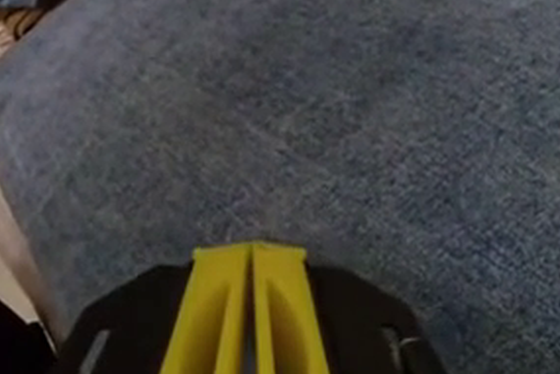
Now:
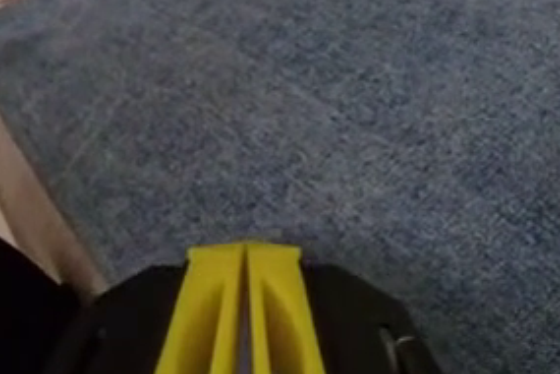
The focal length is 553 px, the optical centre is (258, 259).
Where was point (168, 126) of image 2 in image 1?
[126, 168]
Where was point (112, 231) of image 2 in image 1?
[68, 275]
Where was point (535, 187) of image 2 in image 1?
[485, 216]
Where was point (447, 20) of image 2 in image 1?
[403, 39]
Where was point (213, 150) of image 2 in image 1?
[164, 191]
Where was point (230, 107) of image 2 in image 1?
[185, 145]
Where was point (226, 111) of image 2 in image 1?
[181, 150]
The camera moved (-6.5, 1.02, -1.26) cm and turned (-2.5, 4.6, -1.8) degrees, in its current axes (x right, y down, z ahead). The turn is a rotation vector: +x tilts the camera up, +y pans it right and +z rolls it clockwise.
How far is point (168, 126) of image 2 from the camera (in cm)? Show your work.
Same point in image 1: (126, 168)
Lens distortion: small
With the camera's turn undone = (126, 168) rotated by (2.5, -4.6, 1.8) degrees = (80, 136)
Shift in x = 80 - 168 = -88 px
Pixels from centre = 80 - 258 = -178 px
Depth = (focal length * move right - pixels from centre * move ahead) / shift = (553 * (-6.5) - (-178) * (-1.26)) / (-88) = (-3594.5 - 224.28) / (-88) = -3818.78 / (-88) = 43.4 cm
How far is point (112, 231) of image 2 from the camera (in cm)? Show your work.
Same point in image 1: (68, 275)
Lens distortion: too large to triangulate
Depth by eye ~ 39.6 cm
